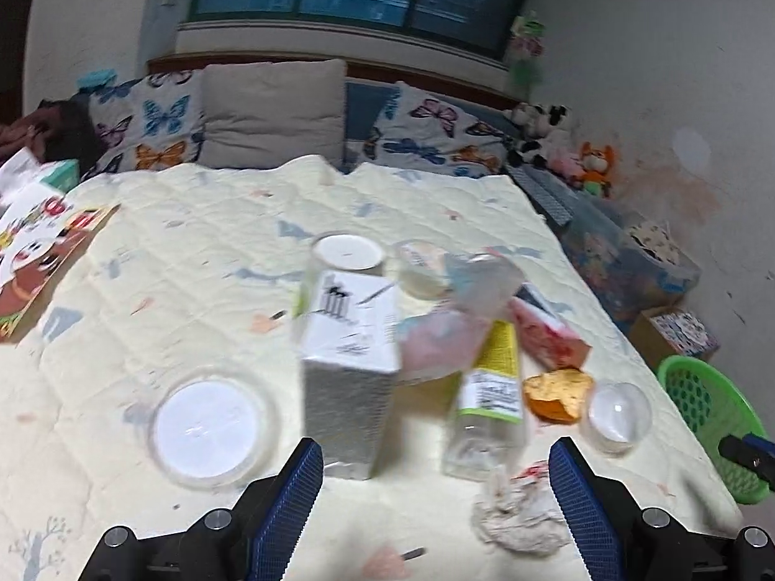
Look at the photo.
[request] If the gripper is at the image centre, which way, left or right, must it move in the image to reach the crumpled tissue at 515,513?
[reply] right
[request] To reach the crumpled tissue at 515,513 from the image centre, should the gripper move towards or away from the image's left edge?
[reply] away from
